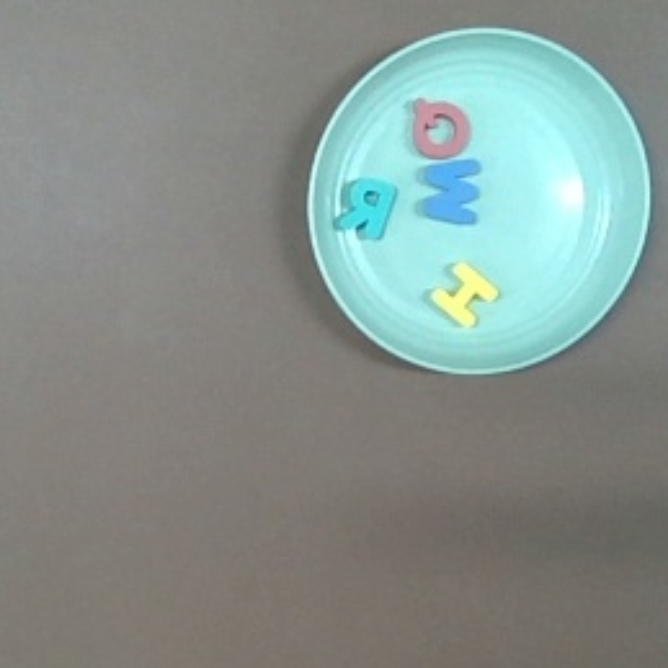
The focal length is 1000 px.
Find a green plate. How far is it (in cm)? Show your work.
Location: (478, 176)
Edges: (479, 29), (479, 372)
Apparent size = 372 - 29 = 343 px
Actual size: about 19.9 cm
Distance from the camera = focal length * actual size / apparent size = 1000 * 19.9 / 343 = 58.0 cm
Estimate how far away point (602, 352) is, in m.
0.62
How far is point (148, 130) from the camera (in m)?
0.61
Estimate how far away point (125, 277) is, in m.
0.62
